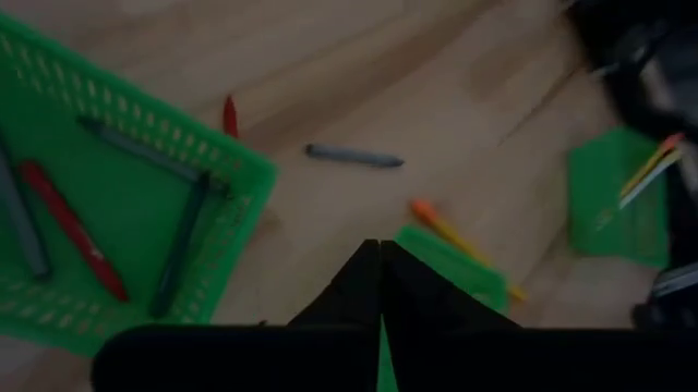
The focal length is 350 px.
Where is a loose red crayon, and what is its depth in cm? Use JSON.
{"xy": [228, 114], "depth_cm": 24.1}
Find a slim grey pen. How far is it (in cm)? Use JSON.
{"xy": [353, 158], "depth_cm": 28.8}
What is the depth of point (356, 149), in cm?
29.0
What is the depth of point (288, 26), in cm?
27.3
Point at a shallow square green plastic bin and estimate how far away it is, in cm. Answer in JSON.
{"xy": [120, 207], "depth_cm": 20.4}
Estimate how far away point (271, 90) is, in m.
0.260
